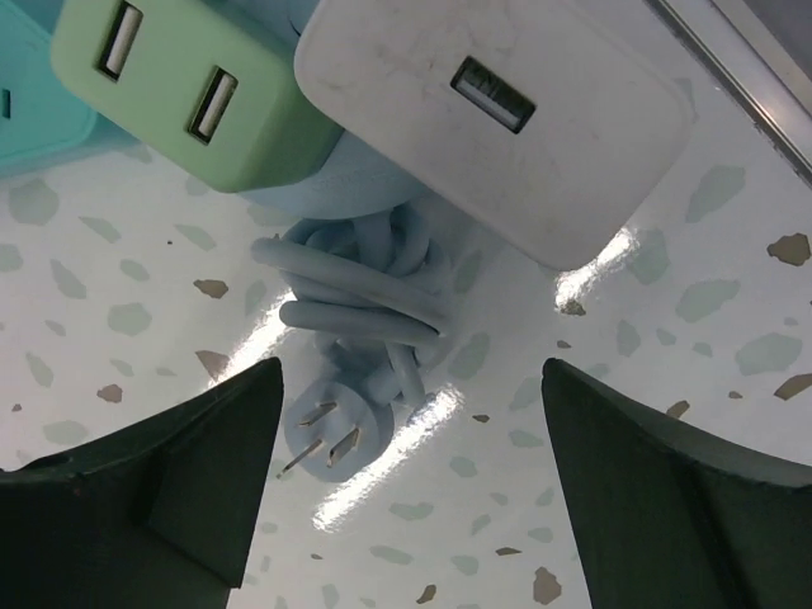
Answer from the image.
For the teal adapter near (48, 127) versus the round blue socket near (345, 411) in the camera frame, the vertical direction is up.
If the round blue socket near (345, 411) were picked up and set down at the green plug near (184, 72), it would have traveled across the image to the left.
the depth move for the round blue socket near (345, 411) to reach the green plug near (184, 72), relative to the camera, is closer
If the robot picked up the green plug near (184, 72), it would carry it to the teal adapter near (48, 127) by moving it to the left in the frame.
